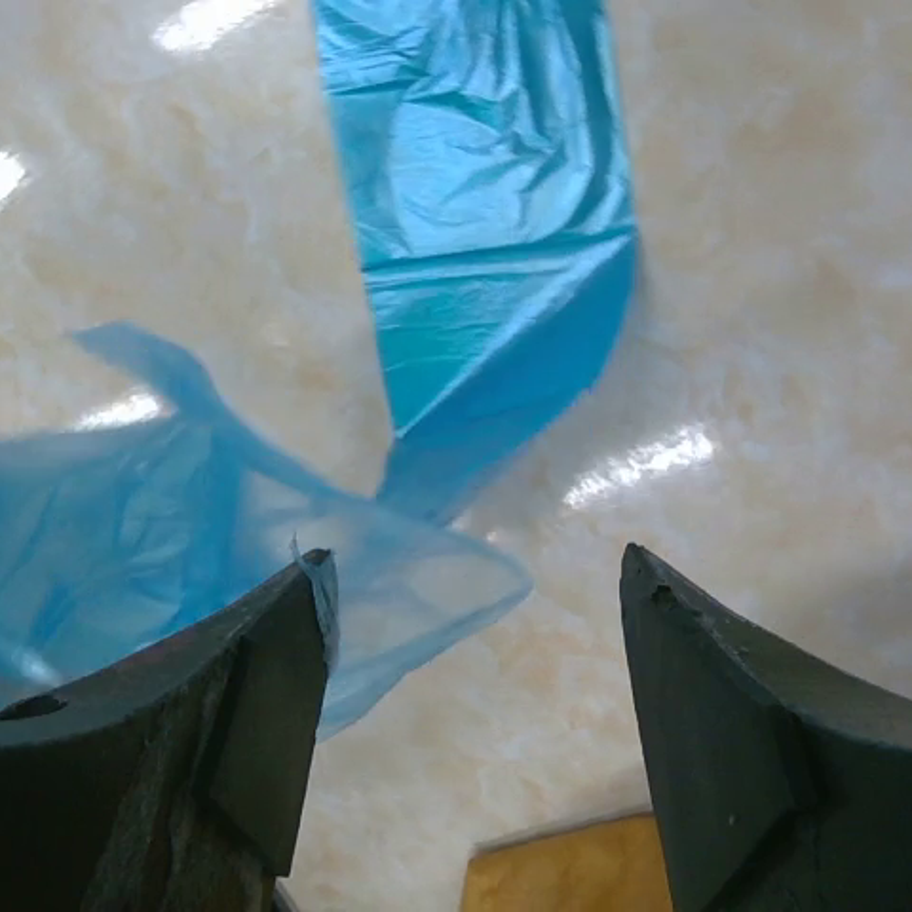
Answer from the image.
In this image, is the light-blue trash bag @ (52, 551) less than 14 cm from the tips of the fingers? Return a boolean.
Answer: False
